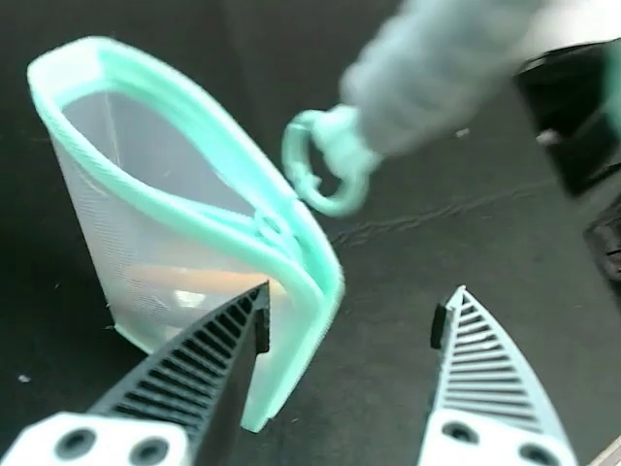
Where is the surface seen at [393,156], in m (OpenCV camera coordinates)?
(0.087, -0.078, 0.460)

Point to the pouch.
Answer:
(126, 224)

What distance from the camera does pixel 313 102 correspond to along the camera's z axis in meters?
0.452

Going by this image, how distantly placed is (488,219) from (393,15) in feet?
0.929

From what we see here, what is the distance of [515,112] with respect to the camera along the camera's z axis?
55.9 centimetres

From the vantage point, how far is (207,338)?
4.35 inches

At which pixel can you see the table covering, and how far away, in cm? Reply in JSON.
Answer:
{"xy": [437, 233], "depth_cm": 44.2}

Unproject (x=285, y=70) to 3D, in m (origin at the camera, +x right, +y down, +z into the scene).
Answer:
(-0.026, -0.167, 0.456)

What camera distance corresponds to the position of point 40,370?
28.9 centimetres

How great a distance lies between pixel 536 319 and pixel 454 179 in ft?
0.544

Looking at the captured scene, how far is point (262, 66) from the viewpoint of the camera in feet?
1.467

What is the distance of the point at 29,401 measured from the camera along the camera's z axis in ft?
0.922

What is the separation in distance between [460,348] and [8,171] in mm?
357

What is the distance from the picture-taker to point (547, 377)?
42.4cm

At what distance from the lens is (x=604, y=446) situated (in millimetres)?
418

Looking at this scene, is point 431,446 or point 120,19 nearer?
point 431,446

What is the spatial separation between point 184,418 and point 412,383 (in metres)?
0.321

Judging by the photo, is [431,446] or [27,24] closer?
[431,446]

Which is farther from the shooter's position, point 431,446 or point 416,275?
point 416,275
